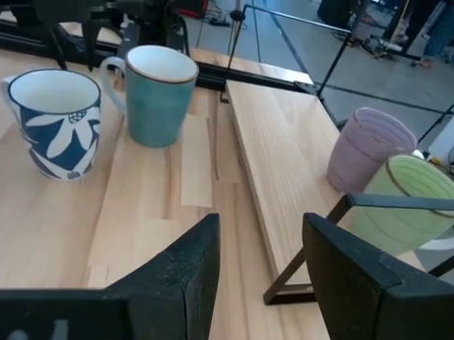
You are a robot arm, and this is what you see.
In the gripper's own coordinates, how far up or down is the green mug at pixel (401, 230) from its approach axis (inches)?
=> The up/down move of the end effector in its own frame that lines it up with the green mug at pixel (401, 230) is 4.3 in down.
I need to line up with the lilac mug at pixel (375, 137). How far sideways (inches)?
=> For the lilac mug at pixel (375, 137): 6.1 in to the right.
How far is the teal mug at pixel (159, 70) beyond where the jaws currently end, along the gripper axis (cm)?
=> 32.6 cm ahead.
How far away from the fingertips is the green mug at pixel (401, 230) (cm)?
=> Looks like 25.6 cm.
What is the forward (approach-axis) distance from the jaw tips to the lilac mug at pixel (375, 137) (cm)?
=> 25.8 cm ahead.
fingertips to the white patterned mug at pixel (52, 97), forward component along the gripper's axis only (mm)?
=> 259 mm ahead.
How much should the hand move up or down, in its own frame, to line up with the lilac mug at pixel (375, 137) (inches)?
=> The up/down offset of the lilac mug at pixel (375, 137) from the tool axis, in the gripper's frame, is 1.3 in down.
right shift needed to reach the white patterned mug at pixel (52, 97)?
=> no
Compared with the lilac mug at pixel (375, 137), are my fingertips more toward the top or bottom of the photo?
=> The fingertips are closer to the bottom edge than the lilac mug at pixel (375, 137).
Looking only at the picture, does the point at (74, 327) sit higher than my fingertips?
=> No.
